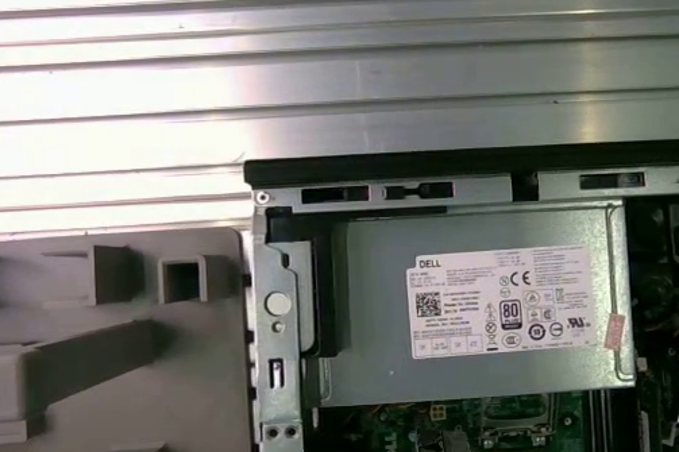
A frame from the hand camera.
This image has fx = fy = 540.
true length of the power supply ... 4.7 inches
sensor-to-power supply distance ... 8.8 inches
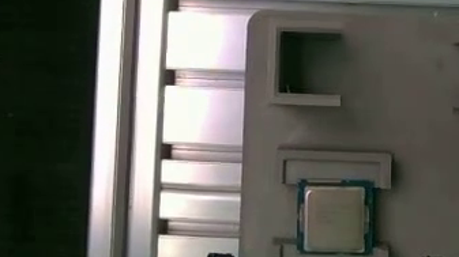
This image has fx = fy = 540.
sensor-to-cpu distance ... 10.4 inches
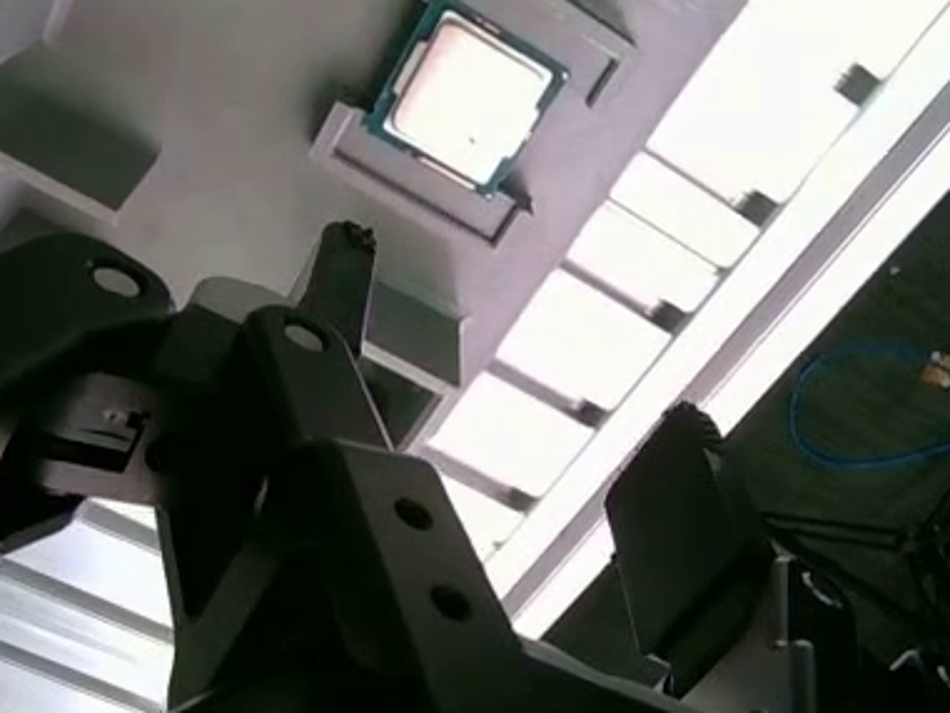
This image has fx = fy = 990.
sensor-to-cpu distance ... 9.4 inches
